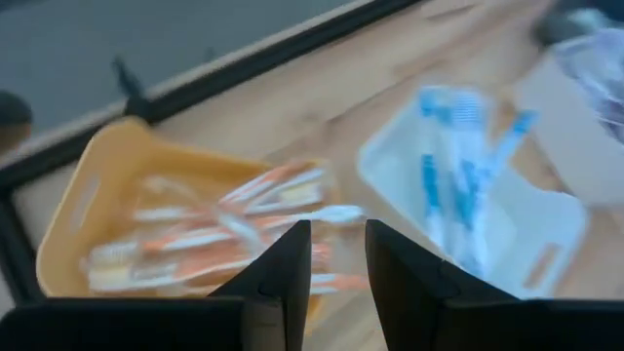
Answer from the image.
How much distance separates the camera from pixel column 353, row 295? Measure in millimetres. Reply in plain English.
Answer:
315 mm.
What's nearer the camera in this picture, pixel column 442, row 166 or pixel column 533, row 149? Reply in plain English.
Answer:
It's pixel column 442, row 166.
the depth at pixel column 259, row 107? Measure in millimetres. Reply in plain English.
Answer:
It's roughly 372 mm from the lens.
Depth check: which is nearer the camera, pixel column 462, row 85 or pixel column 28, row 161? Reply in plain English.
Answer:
That would be pixel column 28, row 161.
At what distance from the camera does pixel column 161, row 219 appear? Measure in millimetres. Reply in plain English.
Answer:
Around 272 mm.
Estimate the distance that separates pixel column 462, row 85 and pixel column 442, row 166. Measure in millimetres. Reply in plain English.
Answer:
approx 191 mm
